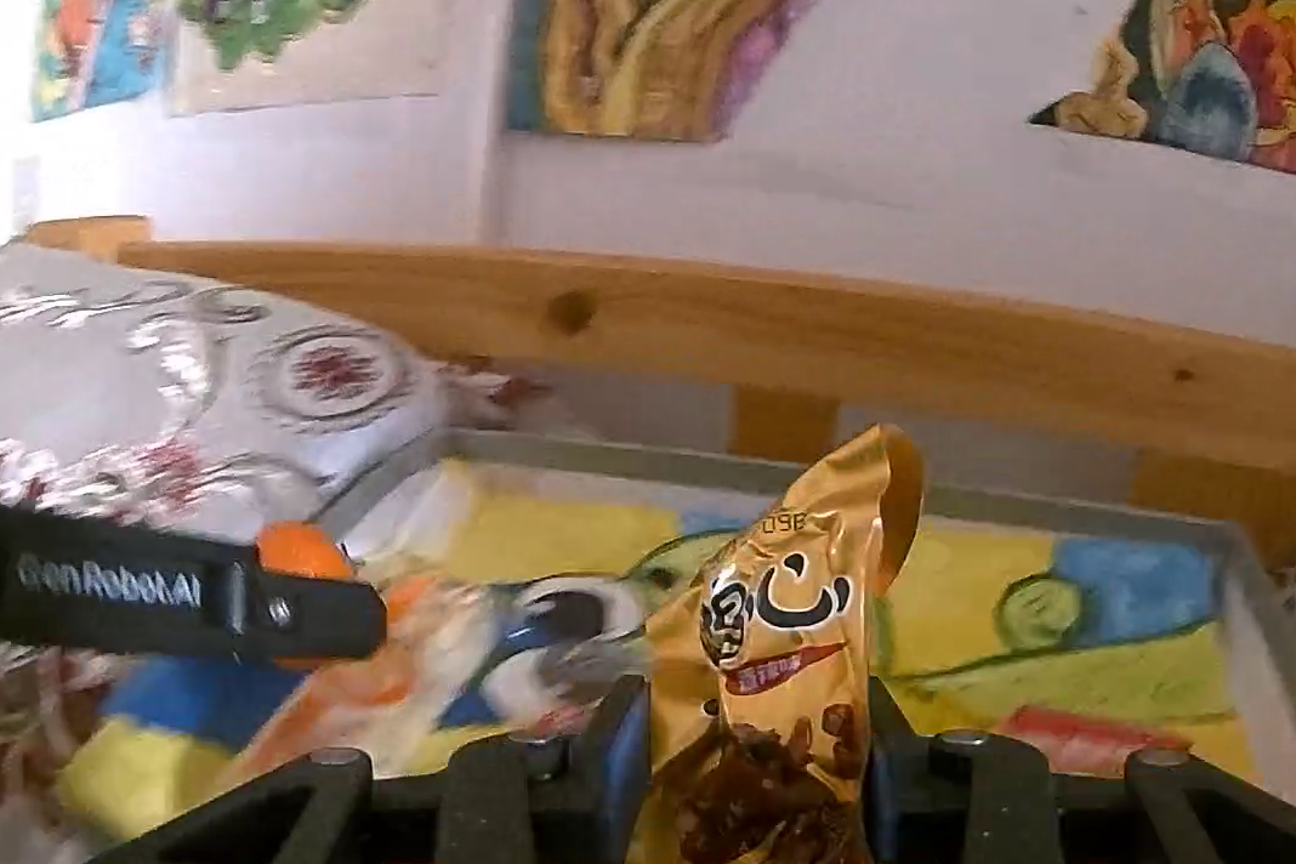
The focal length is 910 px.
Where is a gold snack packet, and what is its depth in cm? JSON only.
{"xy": [749, 847], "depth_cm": 11.6}
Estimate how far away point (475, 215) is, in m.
0.502
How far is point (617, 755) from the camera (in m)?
0.103
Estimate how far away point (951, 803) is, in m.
0.093
